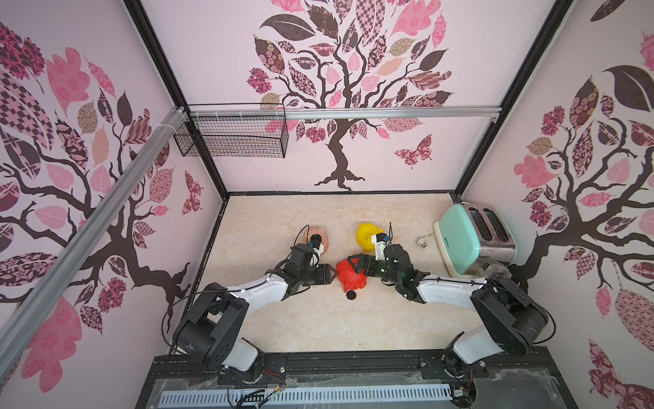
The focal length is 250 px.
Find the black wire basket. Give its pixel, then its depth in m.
(267, 138), 0.832 m
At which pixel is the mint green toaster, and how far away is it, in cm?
(471, 238), 84.8 cm
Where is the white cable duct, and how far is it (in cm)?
(377, 393), 71.2 cm
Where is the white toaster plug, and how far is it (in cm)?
(422, 241), 102.9 cm
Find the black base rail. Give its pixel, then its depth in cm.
(424, 368), 74.4 cm
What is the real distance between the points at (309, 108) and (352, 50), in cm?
24.6
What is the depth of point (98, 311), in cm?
59.6
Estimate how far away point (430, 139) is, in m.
1.085
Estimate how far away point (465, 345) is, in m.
0.609
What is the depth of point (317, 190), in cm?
125.9
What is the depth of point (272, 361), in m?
0.758
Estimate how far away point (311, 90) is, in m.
0.896
